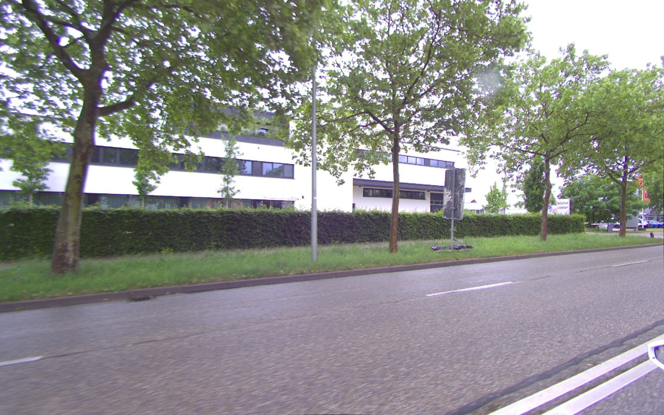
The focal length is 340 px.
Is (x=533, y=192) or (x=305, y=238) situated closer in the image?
(x=305, y=238)

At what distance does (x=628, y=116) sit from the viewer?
634 inches

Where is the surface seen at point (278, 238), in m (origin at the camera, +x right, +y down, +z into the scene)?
(-2.55, 1.24, 15.43)

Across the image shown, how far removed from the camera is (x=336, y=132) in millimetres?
12686

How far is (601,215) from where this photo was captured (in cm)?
3811

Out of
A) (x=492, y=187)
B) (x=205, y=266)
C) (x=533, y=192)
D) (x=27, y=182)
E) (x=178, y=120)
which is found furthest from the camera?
(x=492, y=187)

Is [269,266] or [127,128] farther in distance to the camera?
[127,128]

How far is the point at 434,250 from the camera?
13.0 meters

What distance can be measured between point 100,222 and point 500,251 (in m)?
15.3

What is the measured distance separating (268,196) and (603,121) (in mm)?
24035

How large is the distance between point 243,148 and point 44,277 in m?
23.3

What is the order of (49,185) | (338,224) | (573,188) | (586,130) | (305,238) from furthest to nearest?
(573,188) → (49,185) → (586,130) → (338,224) → (305,238)

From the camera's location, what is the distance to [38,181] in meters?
21.0

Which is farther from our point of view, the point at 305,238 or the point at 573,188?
the point at 573,188

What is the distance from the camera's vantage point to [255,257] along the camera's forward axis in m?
10.4

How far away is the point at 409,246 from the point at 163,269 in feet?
29.9

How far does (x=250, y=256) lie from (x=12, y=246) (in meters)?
7.62

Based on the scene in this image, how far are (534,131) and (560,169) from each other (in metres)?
10.8

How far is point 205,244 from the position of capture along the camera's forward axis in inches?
541

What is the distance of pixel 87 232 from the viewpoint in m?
11.7

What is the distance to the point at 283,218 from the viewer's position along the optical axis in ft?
51.0

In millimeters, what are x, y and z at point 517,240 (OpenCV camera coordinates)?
(9186, 1492, 17115)

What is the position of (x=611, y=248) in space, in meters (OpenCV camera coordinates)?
(14.16, 1.90, 17.41)
